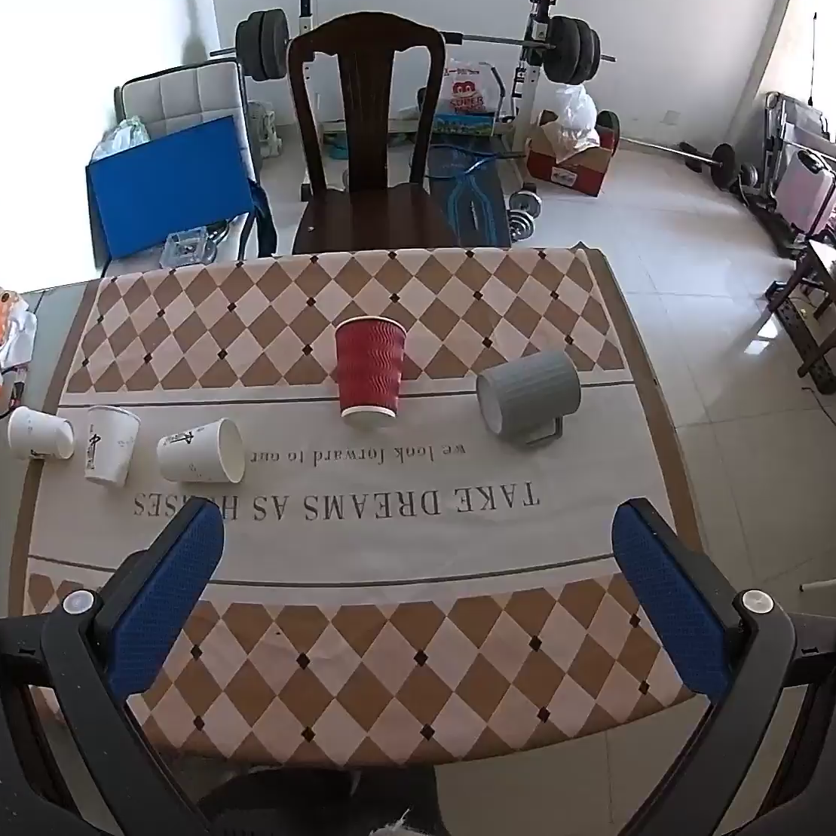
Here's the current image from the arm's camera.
From end to end, how long is the red paper cup at pixel (369, 341)?
[A] 8.4 cm [B] 12.6 cm
B
If I drew a straight line from the grey ribbed mug at pixel (524, 395) to the white paper cup at pixel (209, 453), how long would it be?
[A] 62.3 cm [B] 34.6 cm
B
What's the red paper cup at pixel (369, 341)'s width?
[A] 7.5 cm [B] 3.5 cm [C] 10.9 cm [D] 5.1 cm
A
